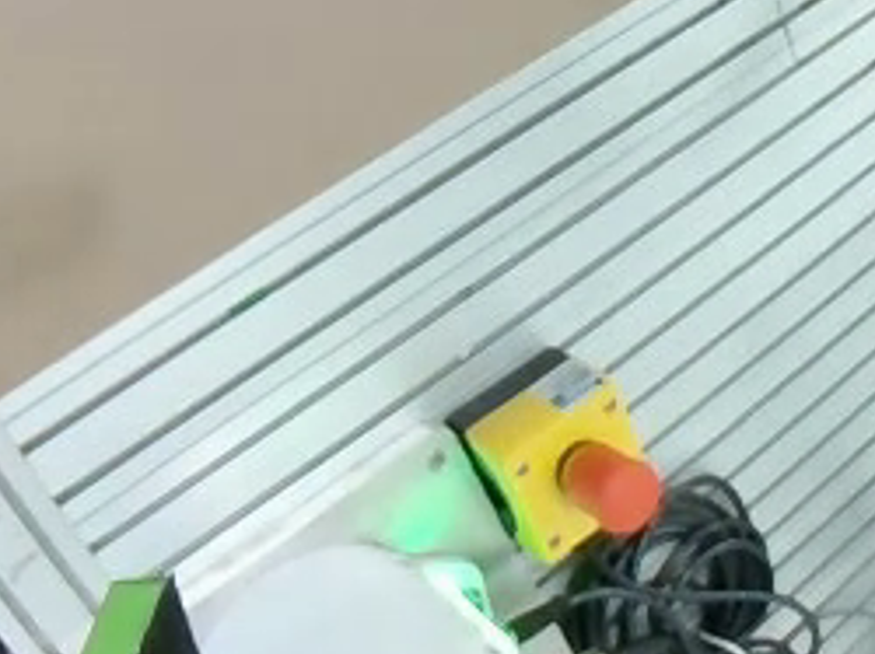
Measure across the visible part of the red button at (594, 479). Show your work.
True span ≈ 5.1 cm
Endpoints: (561, 463), (655, 510)
Apparent span = √((655 − 561)² + (510 − 463)²) = 105 px
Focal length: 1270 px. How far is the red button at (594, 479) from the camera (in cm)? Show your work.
Distance = focal length × true span / apparent span = 1270 × 5.1 / 105 = 61.7 cm
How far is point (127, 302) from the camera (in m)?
0.404
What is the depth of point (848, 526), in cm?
85.2
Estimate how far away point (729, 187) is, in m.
0.726
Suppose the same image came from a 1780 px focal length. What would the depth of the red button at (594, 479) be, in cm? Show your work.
Distance = focal length × true span / apparent span = 1780 × 5.1 / 105 = 86.5 cm
